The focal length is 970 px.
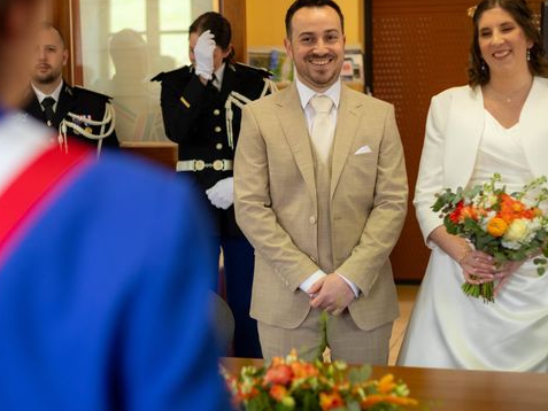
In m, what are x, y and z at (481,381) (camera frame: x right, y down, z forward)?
(0.51, 0.44, 2.43)

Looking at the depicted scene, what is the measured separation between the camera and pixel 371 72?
7311 mm

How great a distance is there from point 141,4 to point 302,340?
136 inches

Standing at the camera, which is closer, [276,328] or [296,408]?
[296,408]

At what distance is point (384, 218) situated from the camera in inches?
130

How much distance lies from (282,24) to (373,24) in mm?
991

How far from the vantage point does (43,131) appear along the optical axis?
0.69 metres

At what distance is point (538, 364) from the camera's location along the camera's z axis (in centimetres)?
336

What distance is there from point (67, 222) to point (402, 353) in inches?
119

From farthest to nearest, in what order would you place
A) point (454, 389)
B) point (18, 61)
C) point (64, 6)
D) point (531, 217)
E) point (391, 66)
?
point (391, 66), point (64, 6), point (531, 217), point (454, 389), point (18, 61)

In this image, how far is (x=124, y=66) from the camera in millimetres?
6143

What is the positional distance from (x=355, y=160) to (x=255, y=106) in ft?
1.33

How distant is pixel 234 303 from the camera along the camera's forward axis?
172 inches

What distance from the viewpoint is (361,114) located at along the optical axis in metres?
3.36

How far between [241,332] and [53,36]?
5.43 feet

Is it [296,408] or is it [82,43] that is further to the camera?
[82,43]

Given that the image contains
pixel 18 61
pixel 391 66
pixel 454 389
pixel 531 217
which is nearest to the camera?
pixel 18 61

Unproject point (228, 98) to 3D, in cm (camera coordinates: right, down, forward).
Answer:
(-21, -49, 442)

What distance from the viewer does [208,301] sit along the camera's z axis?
648 mm

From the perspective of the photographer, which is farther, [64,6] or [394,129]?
[64,6]

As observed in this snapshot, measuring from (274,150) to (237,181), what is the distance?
6.8 inches

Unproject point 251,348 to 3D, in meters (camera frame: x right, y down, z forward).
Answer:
(-0.10, 0.64, 4.35)

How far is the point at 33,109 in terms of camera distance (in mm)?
4653
